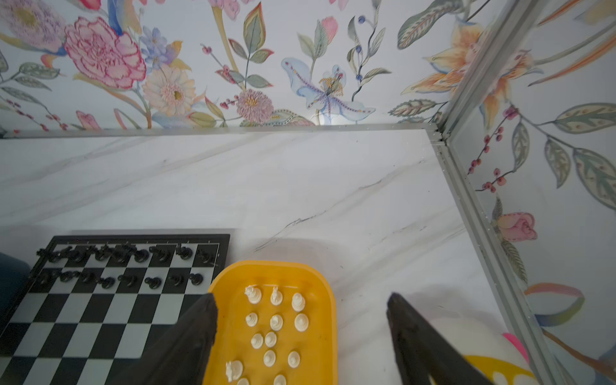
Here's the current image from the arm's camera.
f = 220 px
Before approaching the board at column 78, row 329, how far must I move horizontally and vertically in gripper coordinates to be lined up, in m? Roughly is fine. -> The alignment correction needed for the board at column 78, row 329 in the tool frame is 0.31 m left and 0.22 m down.
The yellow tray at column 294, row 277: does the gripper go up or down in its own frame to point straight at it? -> In the gripper's frame, pointing straight at the yellow tray at column 294, row 277 requires the gripper to move down.
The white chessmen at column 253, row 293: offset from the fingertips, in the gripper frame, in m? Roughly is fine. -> The gripper should go 0.06 m left, 0.18 m down and 0.14 m forward.
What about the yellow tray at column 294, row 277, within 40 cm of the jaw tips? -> Yes
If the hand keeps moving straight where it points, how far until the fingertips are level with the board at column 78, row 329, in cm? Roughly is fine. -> 12 cm in the pointing direction.
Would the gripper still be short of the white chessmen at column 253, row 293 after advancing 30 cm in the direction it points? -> No
